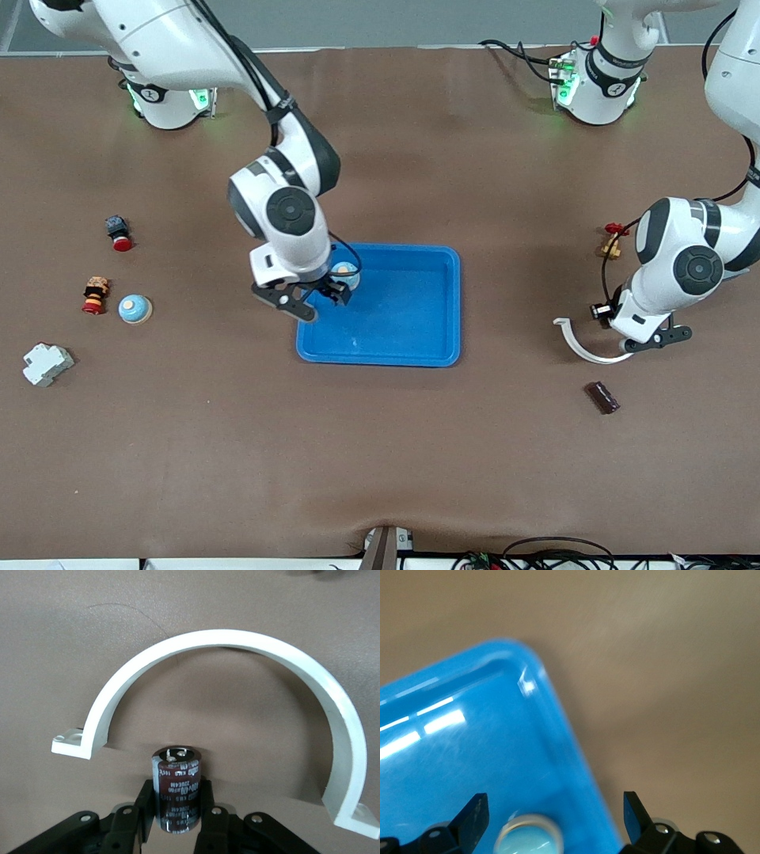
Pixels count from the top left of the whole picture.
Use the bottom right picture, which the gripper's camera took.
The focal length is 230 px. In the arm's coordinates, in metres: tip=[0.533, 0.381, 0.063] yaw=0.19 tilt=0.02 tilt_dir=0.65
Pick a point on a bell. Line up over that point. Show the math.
Bell: pixel (528, 836)
Going straight down, the gripper lands at: (558, 767)
Error right in the picture ≈ -0.029 m
Error up in the picture ≈ -0.063 m
Picture right, in the arm's axes = (cos(yaw), sin(yaw)) = (cos(0.19), sin(0.19)) = (0.982, 0.189)
Picture up, in the arm's axes = (-sin(yaw), cos(yaw)) = (-0.189, 0.982)
Move = error right × picture right + error up × picture up = -0.029 × (0.982, 0.189) + (-0.063) × (-0.189, 0.982) = (-0.017, -0.067) m
Goal = tip + move = (0.533, 0.381) + (-0.017, -0.067) = (0.516, 0.314) m
Length of the move = √((-0.017)² + (-0.067)²) = 0.069 m
Lined up to begin with (within 0.02 m)? 0.069 ≥ 0.02, so no
